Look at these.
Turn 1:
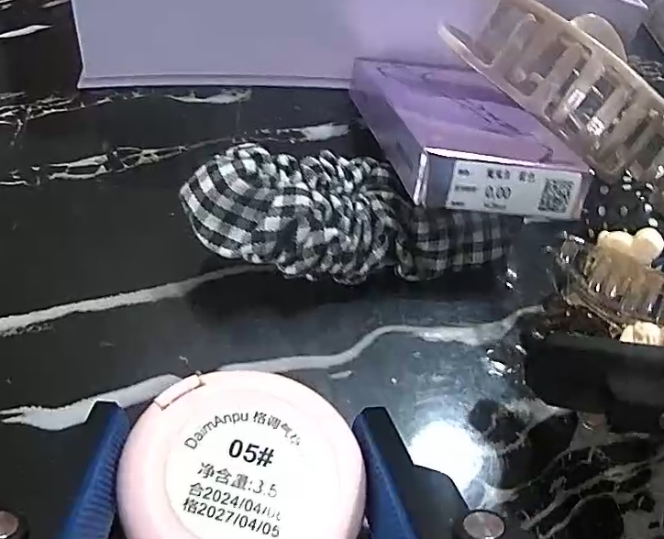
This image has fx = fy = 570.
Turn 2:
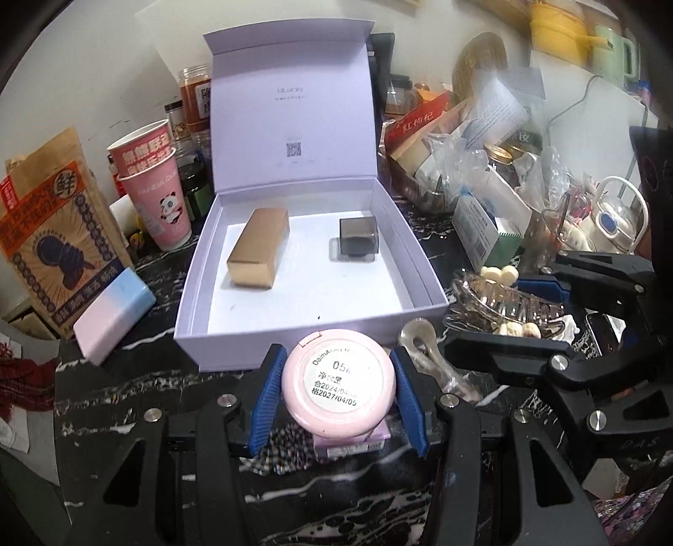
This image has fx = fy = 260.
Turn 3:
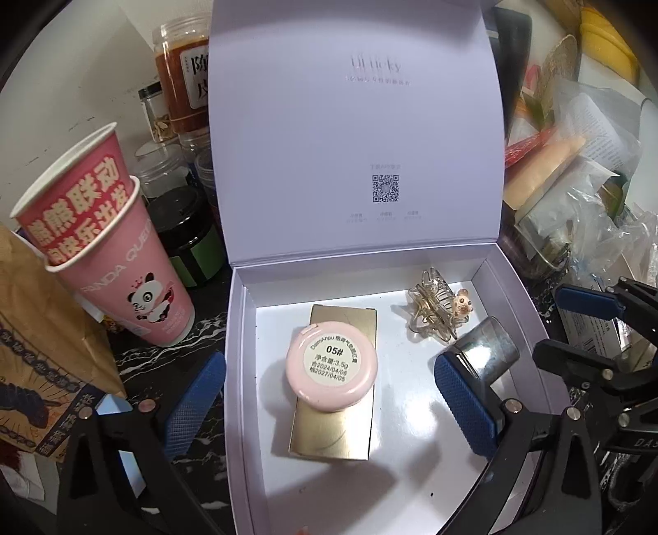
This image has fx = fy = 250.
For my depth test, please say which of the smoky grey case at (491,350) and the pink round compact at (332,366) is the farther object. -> The smoky grey case
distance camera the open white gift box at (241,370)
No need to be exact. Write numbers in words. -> Fifteen centimetres
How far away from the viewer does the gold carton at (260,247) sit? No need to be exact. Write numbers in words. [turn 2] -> Twenty-six centimetres
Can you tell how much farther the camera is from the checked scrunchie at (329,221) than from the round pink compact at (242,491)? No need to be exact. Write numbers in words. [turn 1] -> Four centimetres
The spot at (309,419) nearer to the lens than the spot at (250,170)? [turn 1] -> Yes
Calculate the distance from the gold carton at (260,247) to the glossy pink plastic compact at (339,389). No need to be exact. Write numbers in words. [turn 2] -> Twenty centimetres
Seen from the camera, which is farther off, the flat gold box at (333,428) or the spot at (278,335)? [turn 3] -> The spot at (278,335)
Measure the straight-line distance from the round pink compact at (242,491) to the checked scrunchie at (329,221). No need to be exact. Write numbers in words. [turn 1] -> Seven centimetres
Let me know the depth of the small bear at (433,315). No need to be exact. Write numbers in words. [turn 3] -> Eighteen centimetres
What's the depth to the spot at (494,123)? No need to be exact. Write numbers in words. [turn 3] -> Fourteen centimetres
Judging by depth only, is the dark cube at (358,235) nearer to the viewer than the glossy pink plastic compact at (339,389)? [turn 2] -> No
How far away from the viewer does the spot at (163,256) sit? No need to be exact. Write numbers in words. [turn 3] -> Sixteen centimetres
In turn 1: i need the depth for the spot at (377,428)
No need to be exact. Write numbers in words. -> Eleven centimetres
